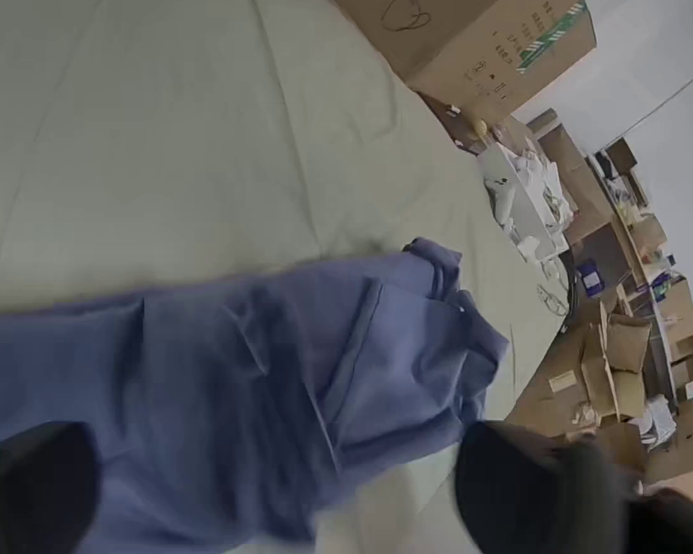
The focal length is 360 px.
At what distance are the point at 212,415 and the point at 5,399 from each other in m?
0.105

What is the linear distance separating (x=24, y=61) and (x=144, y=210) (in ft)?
0.575

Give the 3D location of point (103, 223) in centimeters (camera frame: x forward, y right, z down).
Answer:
(17.6, -14.2, -3.1)

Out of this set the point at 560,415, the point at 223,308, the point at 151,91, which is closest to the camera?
the point at 223,308

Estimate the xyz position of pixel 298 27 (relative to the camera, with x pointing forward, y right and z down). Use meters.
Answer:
(0.487, -0.060, -0.405)

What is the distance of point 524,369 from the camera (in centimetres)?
48.5

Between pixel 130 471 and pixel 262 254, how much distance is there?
0.166 meters

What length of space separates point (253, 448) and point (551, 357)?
1.427 metres

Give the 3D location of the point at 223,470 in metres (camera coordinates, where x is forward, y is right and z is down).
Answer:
(0.164, -0.061, 0.104)

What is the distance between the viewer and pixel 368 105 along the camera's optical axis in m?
0.496

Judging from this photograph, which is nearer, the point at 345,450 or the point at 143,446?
the point at 143,446

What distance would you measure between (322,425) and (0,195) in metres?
0.237

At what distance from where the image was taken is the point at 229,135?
10.87 inches

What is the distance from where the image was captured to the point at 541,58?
0.768 meters

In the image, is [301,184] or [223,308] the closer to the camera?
[223,308]

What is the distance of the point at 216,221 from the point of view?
233mm

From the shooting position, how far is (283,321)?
21.3cm

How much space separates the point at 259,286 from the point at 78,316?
0.111m

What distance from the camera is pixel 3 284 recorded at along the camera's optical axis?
123 mm

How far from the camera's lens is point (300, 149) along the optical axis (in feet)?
1.095

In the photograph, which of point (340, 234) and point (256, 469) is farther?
point (340, 234)

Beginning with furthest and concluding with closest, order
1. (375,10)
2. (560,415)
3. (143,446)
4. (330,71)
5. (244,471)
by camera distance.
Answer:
(560,415)
(375,10)
(330,71)
(244,471)
(143,446)

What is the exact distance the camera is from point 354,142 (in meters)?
0.411
